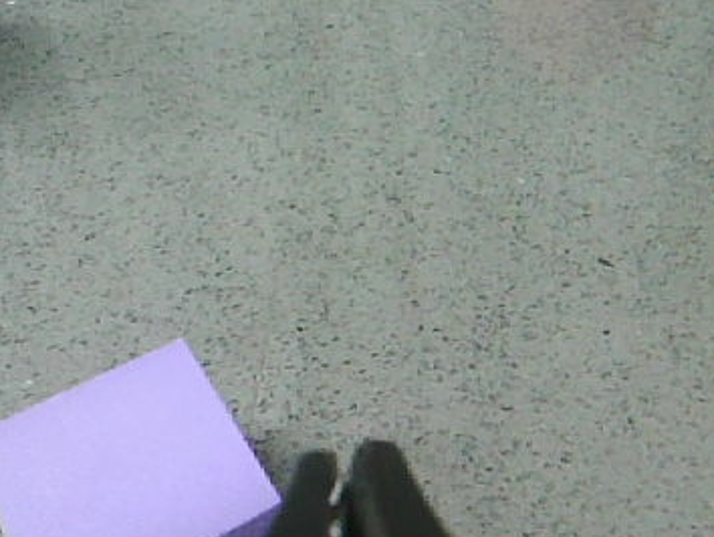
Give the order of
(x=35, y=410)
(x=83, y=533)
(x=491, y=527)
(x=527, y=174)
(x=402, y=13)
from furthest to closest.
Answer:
(x=402, y=13) → (x=527, y=174) → (x=491, y=527) → (x=35, y=410) → (x=83, y=533)

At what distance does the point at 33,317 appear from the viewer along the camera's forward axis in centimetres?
36.0

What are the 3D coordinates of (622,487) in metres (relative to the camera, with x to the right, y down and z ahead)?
(0.082, 0.068, 0.311)

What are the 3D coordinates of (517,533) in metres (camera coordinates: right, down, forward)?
(0.048, 0.079, 0.301)

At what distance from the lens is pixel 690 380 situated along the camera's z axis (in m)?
0.337

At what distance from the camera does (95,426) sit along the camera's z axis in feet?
0.847

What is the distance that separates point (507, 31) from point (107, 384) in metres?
0.288

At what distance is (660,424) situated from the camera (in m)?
0.326

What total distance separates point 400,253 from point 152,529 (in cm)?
16.8

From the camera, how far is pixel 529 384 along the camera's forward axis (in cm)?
33.7

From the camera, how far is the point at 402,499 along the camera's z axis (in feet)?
0.326

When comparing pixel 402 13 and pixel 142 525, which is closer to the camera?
pixel 142 525

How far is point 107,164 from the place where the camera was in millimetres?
414

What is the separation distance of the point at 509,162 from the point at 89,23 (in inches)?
8.65

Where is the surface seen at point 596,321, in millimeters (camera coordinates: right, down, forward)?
(85, 19, 354)

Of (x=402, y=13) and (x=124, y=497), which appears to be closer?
(x=124, y=497)

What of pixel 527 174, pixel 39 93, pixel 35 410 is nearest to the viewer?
pixel 35 410

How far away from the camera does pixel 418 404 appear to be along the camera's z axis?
332mm

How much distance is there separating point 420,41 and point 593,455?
0.230 meters

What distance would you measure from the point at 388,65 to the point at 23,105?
165 mm

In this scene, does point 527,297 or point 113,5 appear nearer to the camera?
point 527,297

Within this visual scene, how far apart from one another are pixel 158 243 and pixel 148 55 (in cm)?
12.3

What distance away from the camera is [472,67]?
455 mm
